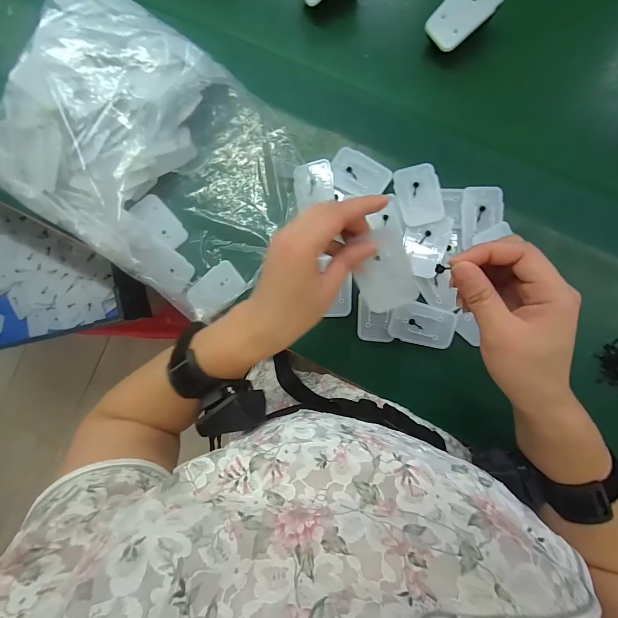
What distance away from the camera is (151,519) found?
0.164m

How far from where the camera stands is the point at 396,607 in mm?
146

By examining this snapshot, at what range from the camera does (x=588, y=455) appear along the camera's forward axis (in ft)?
0.738

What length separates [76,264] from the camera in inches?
25.45

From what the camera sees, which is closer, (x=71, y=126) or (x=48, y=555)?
(x=48, y=555)

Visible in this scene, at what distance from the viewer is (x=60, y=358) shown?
48.04 inches

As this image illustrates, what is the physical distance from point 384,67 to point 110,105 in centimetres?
31.3

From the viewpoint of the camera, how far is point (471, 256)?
218 mm

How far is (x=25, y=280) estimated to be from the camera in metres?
0.669

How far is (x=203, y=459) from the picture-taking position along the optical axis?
202 mm

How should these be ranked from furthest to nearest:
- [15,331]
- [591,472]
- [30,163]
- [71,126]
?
[15,331]
[30,163]
[71,126]
[591,472]

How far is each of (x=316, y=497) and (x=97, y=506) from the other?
0.414 feet

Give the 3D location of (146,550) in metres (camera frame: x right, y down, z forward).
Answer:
(-0.076, 0.113, 0.149)

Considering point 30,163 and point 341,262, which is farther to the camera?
point 30,163

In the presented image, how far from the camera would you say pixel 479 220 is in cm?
33.8

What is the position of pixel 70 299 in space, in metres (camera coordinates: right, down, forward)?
(-0.489, -0.019, 0.648)

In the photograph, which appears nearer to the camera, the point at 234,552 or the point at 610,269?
the point at 234,552

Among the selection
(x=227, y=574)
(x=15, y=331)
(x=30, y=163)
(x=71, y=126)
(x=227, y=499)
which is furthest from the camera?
(x=15, y=331)

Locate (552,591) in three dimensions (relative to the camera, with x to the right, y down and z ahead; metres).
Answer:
(0.122, 0.142, 0.159)

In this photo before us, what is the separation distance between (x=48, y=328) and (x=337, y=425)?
70.7 cm

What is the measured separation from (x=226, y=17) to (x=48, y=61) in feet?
0.667

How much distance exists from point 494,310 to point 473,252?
4.2 centimetres

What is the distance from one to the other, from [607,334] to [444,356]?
0.531 feet
